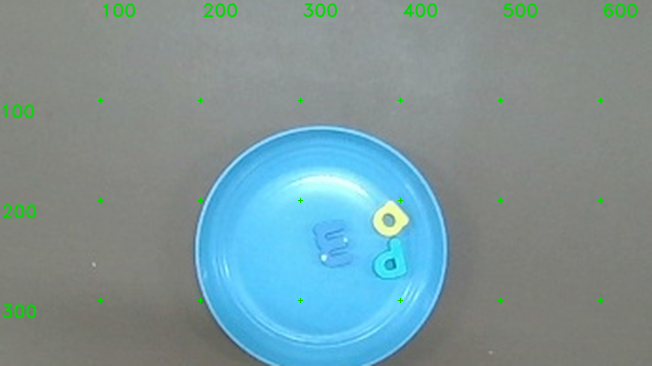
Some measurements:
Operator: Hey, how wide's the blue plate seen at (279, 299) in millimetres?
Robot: 198 millimeters
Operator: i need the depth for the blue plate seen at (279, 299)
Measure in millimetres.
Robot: 600 millimeters
